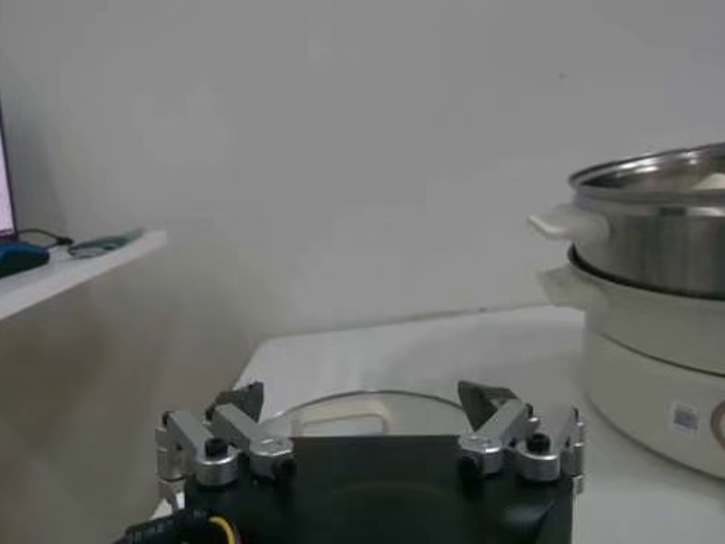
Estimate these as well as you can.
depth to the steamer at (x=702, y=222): 0.321 metres.
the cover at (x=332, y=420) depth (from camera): 0.524 metres.
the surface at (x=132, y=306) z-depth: 0.806 metres.
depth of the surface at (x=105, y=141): 0.734 metres.
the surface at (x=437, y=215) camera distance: 0.734 metres.
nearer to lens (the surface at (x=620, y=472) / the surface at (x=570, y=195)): The surface at (x=620, y=472).
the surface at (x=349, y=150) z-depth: 0.714 metres.
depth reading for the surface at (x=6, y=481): 0.923 metres.
